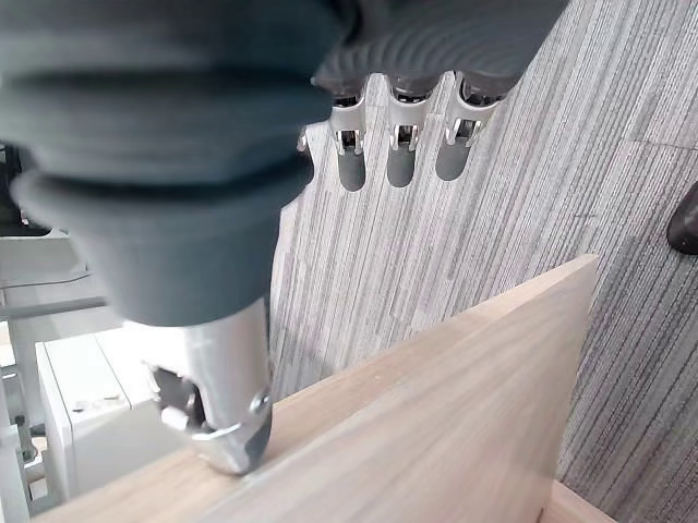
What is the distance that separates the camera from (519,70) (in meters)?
0.085

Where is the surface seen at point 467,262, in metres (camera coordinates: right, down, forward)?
(0.247, -0.030, 0.633)

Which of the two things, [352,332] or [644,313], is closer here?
[644,313]

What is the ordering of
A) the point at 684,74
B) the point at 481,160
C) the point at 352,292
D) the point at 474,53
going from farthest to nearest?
the point at 352,292, the point at 481,160, the point at 684,74, the point at 474,53

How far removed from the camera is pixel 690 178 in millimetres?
429

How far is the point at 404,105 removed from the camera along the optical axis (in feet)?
0.512

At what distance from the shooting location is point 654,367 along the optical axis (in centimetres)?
47.1

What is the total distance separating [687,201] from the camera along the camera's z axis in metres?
0.425

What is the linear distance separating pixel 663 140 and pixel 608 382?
1.125 feet

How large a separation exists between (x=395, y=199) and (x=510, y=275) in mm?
277

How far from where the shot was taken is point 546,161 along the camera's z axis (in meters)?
0.532

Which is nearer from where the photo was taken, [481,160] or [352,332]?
[481,160]

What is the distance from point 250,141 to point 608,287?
23.88 inches

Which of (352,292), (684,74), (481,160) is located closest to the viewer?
(684,74)

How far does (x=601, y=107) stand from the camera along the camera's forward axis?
0.479 metres

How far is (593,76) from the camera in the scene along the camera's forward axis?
0.479m

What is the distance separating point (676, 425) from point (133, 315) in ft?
2.185

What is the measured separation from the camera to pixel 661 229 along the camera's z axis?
0.453 metres

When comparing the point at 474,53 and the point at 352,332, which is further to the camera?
the point at 352,332

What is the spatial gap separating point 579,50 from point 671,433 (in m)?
0.545

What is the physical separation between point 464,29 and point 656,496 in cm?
70.4

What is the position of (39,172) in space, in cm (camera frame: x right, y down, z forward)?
(-4.3, -1.5, 5.0)

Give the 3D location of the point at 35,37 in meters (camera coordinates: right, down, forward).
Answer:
(-0.033, -0.027, 0.038)
